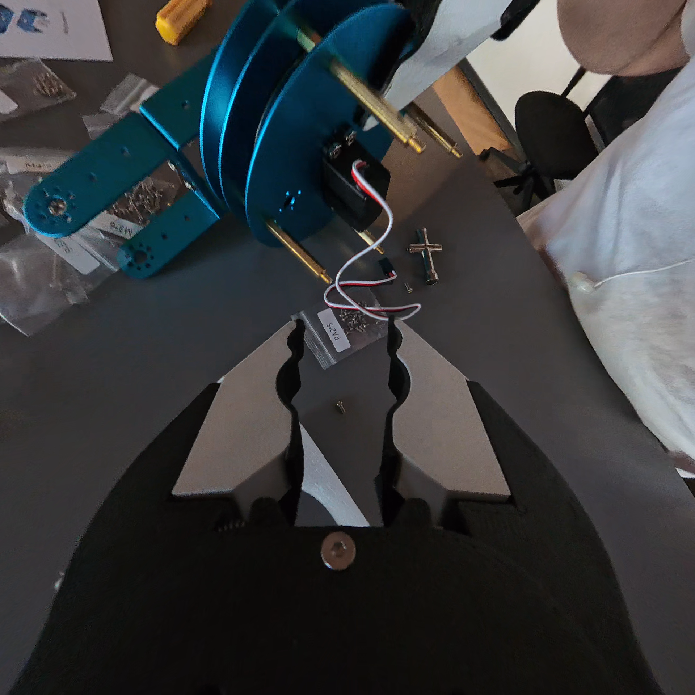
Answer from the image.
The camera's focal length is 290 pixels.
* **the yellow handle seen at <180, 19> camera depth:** 22.2 cm
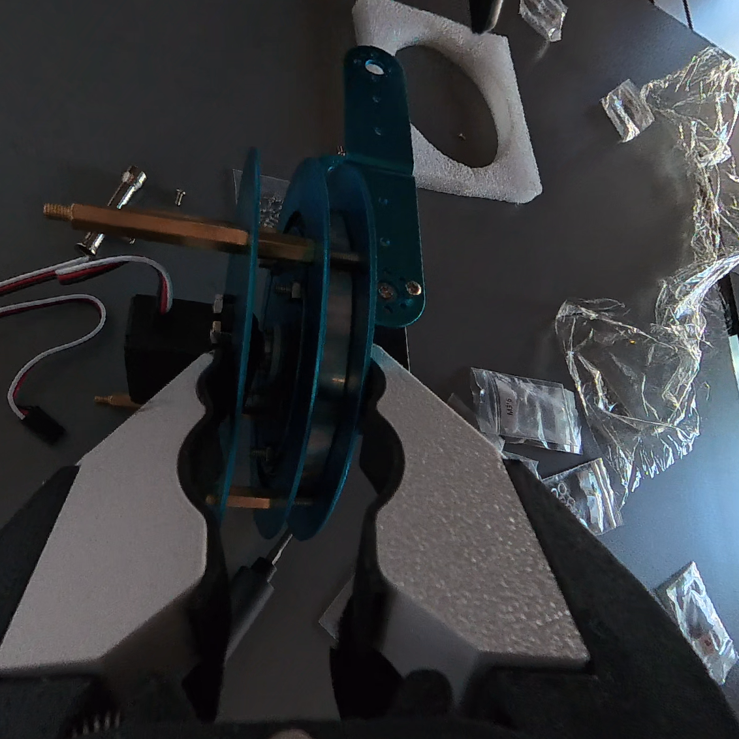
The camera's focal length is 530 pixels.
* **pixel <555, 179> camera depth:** 40.0 cm
